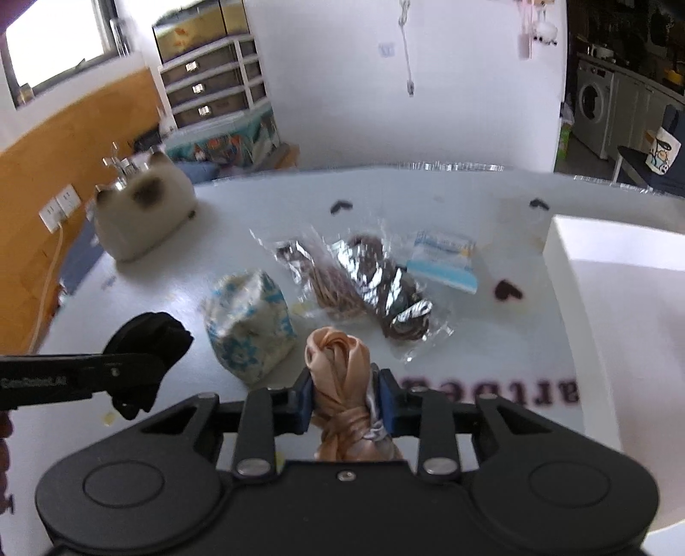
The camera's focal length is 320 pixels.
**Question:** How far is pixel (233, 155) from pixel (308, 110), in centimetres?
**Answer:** 38.1 centimetres

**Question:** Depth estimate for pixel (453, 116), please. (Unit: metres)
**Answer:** 1.025 metres

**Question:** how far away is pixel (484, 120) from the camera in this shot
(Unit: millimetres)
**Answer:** 1005 millimetres

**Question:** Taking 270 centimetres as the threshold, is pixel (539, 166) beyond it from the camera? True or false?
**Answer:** false

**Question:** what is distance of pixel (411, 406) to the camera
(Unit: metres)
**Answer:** 0.095 metres

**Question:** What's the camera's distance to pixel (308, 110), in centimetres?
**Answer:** 110.8 centimetres

